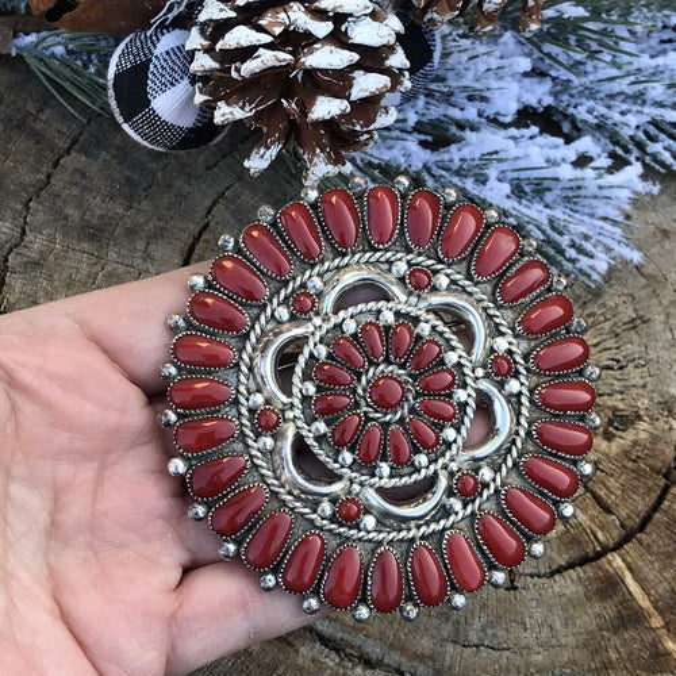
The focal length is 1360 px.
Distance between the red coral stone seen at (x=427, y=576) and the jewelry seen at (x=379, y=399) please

approximately 39 mm

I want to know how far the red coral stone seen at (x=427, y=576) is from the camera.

approximately 291 mm

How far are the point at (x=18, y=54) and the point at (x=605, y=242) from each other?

approximately 151 mm

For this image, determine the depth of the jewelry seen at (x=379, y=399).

approximately 291 mm

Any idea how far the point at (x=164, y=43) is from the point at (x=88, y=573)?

approximately 118 mm

